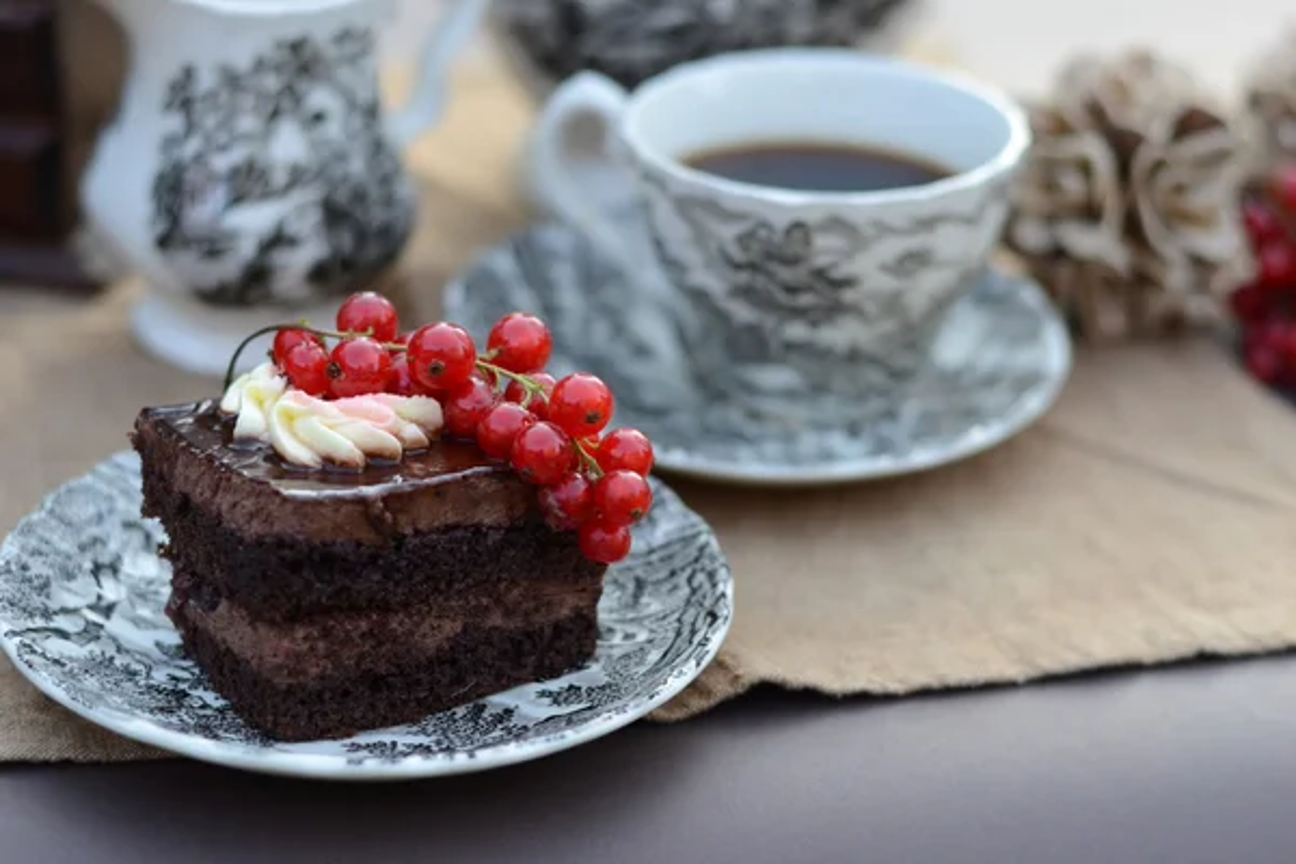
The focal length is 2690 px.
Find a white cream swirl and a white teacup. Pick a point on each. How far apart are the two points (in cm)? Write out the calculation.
White cream swirl: at (329, 422), depth ≈ 49.8 cm
White teacup: at (789, 243), depth ≈ 59.2 cm
Offset in the image plane ≈ 9.9 cm
Depth offset = 59.2 − 49.8 = 9.4 cm
Total distance = √(offset in the image plane² + depth offset²) = √(9.9² + 9.4²) = 13.7 cm
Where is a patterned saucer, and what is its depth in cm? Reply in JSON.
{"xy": [765, 450], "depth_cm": 59.6}
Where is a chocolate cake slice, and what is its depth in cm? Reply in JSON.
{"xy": [359, 575], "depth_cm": 49.7}
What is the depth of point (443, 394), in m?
0.51
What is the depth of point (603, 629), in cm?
53.7
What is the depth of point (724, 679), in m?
0.53
